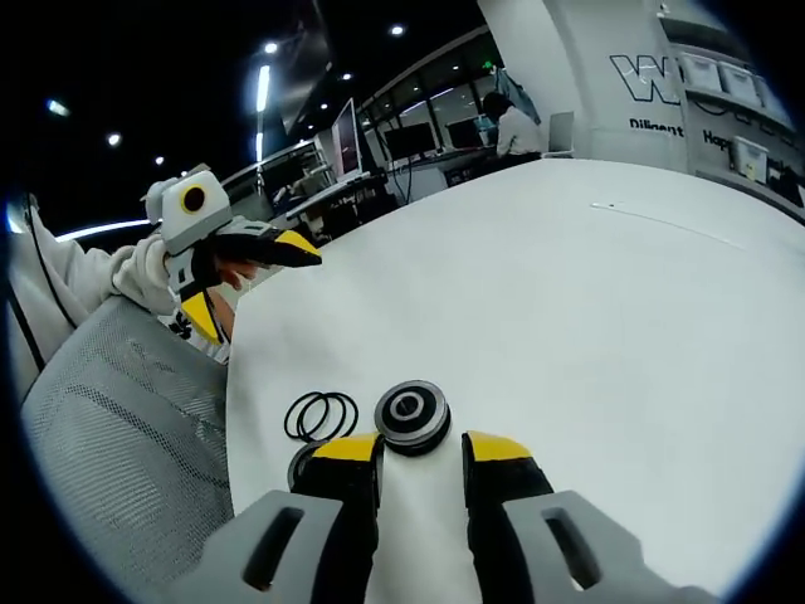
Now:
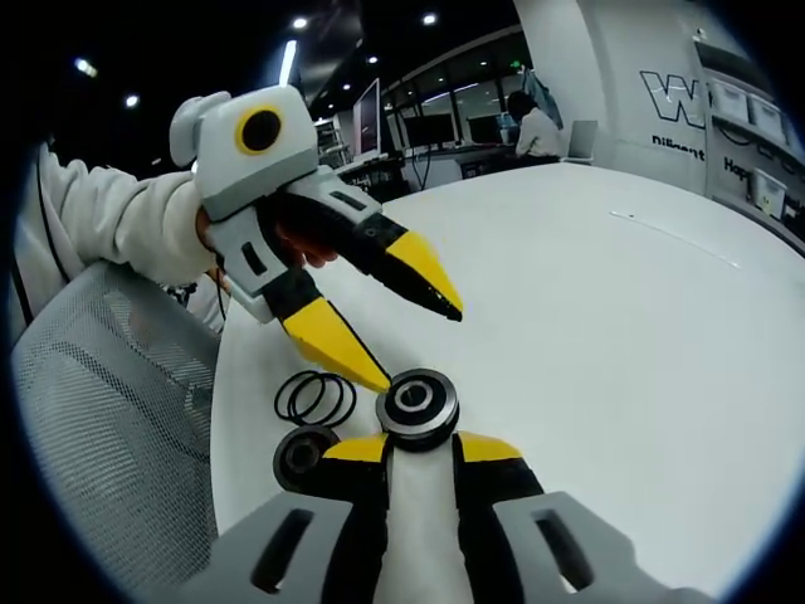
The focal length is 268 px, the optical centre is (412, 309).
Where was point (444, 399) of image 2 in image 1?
[435, 407]
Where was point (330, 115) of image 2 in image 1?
[311, 135]
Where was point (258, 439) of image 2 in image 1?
[272, 459]
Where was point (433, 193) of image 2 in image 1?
[414, 207]
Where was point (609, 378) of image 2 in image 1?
[593, 370]
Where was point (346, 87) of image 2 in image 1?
[324, 106]
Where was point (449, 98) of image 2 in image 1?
[426, 107]
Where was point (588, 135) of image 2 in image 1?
[565, 127]
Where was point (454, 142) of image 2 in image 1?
[436, 150]
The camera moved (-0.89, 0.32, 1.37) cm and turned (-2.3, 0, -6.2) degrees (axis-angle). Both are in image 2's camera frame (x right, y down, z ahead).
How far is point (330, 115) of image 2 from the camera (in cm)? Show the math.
Same point in image 1: (311, 135)
Lens distortion: too large to triangulate
Estimated depth ~ 341.6 cm
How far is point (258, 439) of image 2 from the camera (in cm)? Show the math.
Same point in image 1: (272, 459)
Lens distortion: too large to triangulate
Estimated depth ~ 14.1 cm
